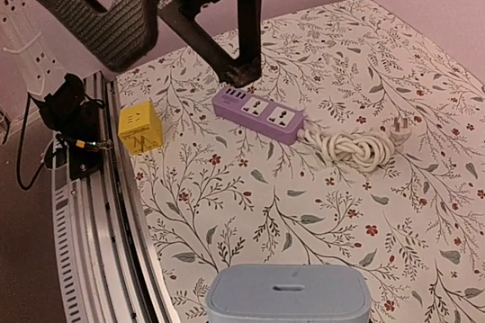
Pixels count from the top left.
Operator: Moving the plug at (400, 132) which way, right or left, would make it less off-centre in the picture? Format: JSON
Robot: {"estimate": "left"}
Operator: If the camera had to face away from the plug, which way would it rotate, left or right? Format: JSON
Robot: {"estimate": "left"}
